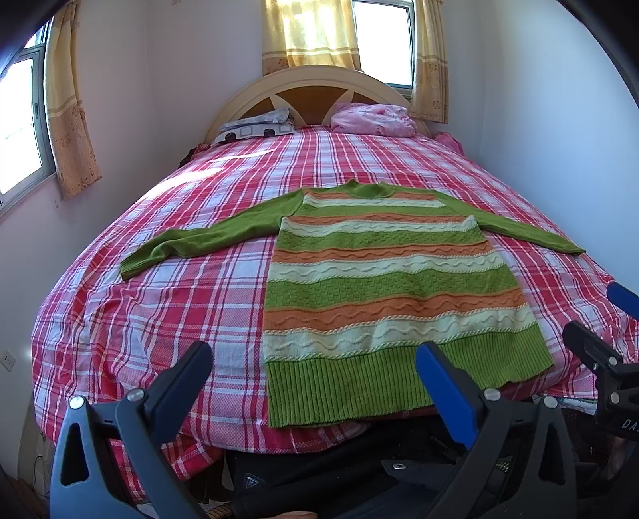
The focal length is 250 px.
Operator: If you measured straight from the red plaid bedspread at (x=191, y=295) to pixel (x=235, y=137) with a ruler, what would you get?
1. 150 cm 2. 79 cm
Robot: 1
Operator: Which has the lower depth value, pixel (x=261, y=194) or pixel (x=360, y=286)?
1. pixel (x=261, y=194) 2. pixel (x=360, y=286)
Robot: 2
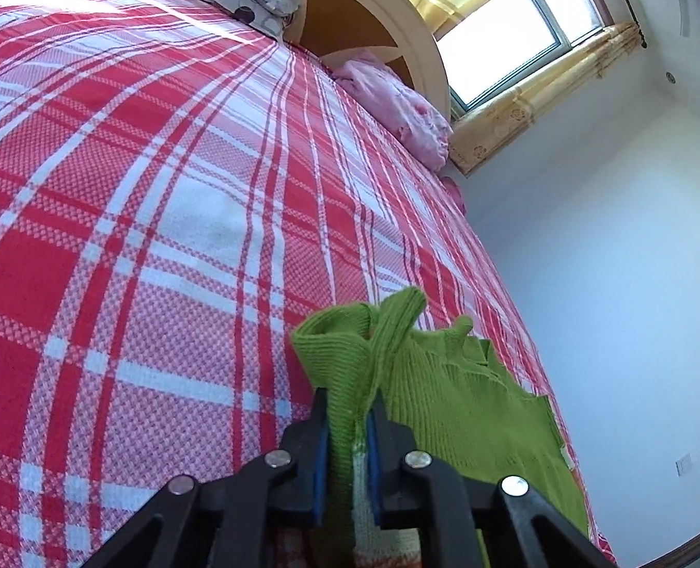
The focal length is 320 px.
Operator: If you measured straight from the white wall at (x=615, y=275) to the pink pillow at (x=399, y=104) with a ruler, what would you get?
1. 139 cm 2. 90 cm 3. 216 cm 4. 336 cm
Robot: 1
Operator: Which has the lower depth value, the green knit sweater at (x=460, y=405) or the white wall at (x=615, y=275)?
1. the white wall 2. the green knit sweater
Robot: 2
